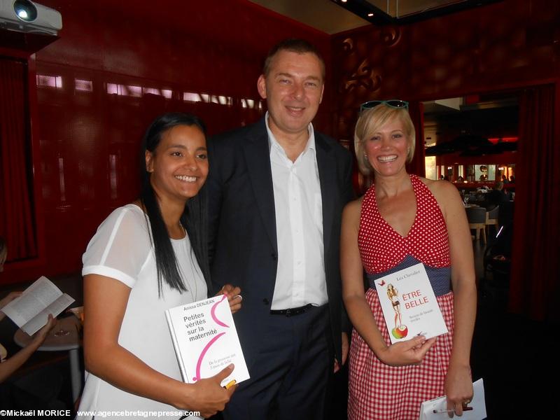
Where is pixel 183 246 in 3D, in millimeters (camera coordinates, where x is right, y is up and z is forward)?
(-352, -131, 1452)

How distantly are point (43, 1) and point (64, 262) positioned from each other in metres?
2.32

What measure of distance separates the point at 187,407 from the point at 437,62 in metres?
5.52

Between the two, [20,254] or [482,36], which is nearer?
[20,254]

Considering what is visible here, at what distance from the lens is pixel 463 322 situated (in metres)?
1.57

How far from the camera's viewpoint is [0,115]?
10.9 ft

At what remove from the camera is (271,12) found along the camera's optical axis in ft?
18.6

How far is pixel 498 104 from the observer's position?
11367 mm

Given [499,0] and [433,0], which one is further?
[433,0]

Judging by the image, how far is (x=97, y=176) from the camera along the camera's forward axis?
393 centimetres

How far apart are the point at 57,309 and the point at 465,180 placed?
1778cm

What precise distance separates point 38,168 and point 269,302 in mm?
2869

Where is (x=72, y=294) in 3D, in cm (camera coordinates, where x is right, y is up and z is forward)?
(-197, -80, 380)

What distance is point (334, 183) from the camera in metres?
1.96

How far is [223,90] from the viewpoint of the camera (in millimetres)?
5109

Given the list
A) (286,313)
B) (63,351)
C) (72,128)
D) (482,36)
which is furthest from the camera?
(482,36)

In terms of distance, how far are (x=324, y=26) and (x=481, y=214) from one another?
245 inches

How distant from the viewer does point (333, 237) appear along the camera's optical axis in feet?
6.27

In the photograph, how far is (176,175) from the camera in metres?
1.41

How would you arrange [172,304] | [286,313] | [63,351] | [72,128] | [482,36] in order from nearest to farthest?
[172,304] → [286,313] → [63,351] → [72,128] → [482,36]

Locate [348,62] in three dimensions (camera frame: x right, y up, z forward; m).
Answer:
(1.09, 2.33, 6.33)

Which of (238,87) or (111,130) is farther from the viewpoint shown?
(238,87)

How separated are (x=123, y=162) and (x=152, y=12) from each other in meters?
1.66
